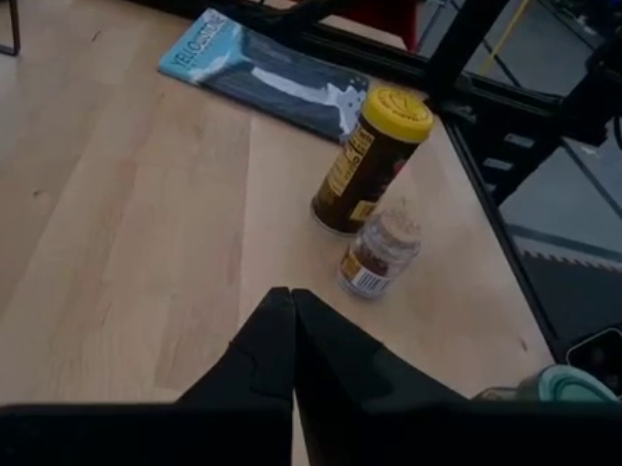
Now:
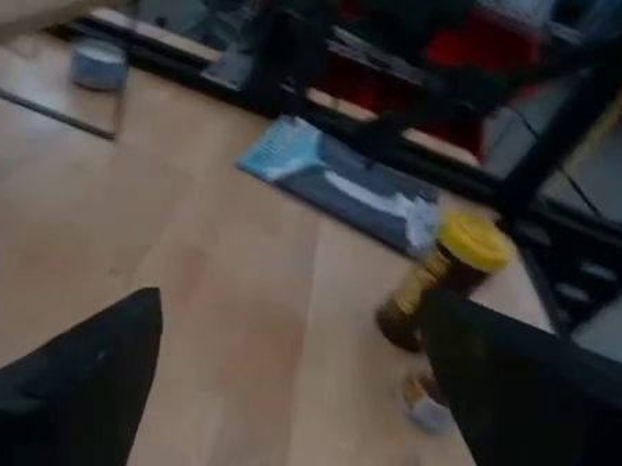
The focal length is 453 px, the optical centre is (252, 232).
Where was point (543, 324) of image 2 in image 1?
[472, 197]
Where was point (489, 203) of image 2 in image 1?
[418, 87]
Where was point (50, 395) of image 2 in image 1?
on the gripper
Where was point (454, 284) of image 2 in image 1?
[382, 161]
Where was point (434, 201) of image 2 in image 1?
[365, 88]
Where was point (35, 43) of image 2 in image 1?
out of view
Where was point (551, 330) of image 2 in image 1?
[479, 202]
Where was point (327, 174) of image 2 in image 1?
[254, 70]
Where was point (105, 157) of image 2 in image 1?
[9, 77]
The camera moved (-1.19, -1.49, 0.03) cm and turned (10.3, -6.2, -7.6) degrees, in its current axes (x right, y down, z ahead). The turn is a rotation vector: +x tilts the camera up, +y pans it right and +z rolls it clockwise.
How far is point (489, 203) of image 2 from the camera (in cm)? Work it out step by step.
In image 1: (418, 87)
Lens distortion: small
Corrected for the turn = (418, 87) rotated by (-10.3, 6.2, 7.6) degrees = (482, 194)
Shift in y = 194 - 203 = -9 px, too small to triangulate
Depth ≈ 58.9 cm
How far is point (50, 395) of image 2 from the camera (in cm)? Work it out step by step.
In image 1: it moves with the camera, so can't triangulate
Depth ≈ 6.0 cm
